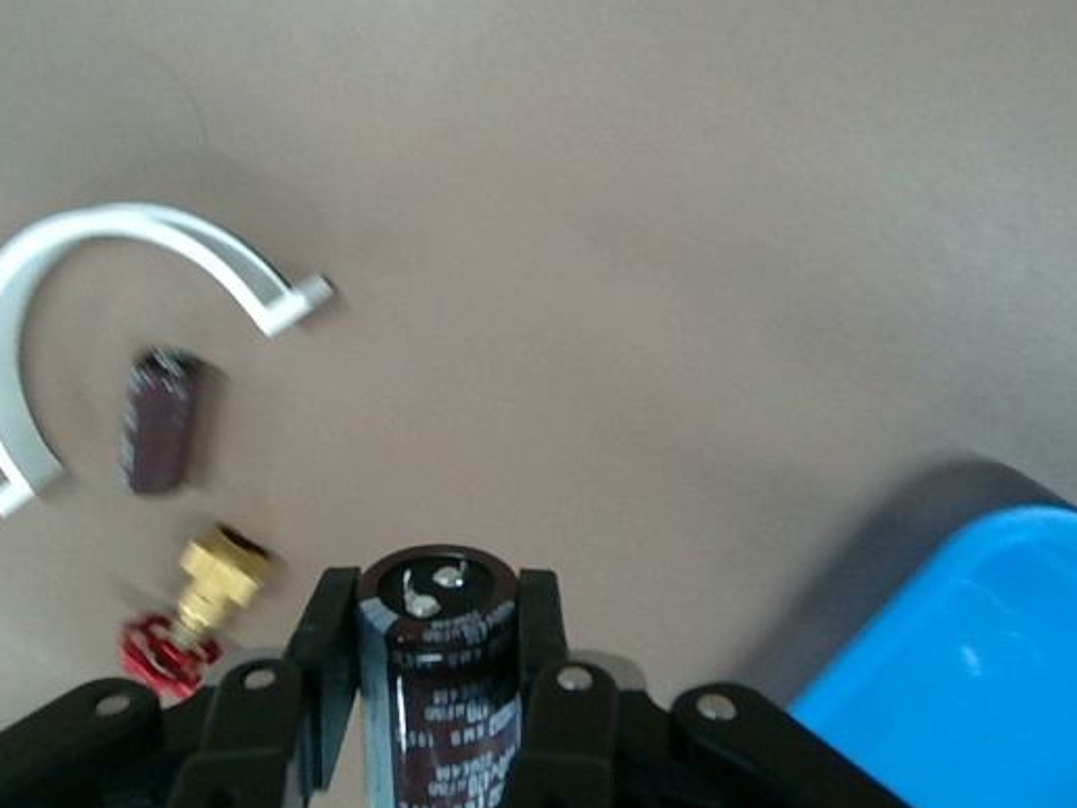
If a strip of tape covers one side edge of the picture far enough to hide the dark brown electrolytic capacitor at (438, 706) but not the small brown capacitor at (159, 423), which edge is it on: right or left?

right

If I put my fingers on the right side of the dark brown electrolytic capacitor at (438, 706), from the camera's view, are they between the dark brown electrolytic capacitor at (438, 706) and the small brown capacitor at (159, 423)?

no

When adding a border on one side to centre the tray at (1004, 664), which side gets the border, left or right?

right

